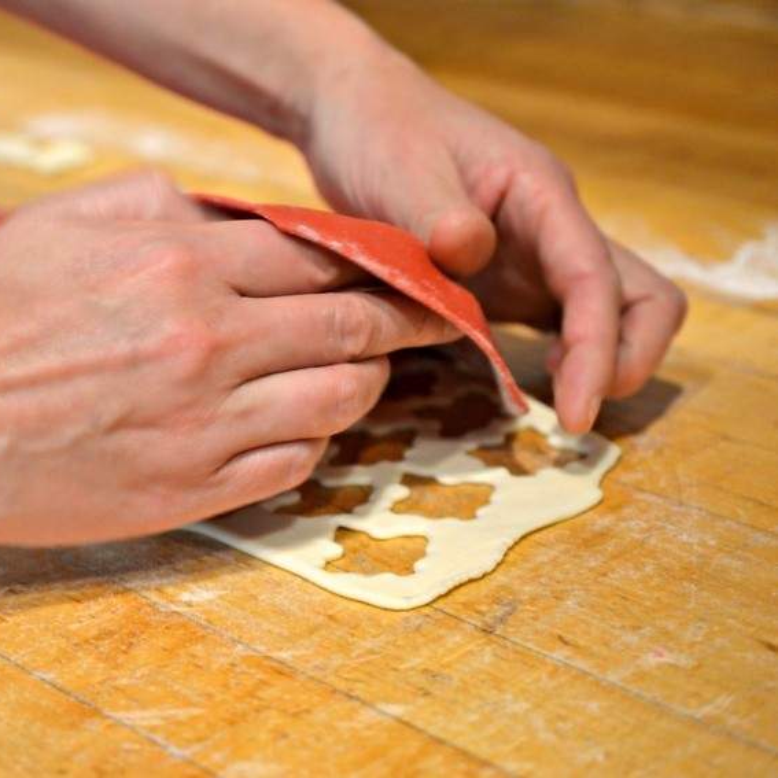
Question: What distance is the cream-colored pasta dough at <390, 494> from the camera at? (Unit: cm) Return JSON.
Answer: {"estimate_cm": 55.4}

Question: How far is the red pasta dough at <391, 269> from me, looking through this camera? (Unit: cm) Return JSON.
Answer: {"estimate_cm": 52.2}

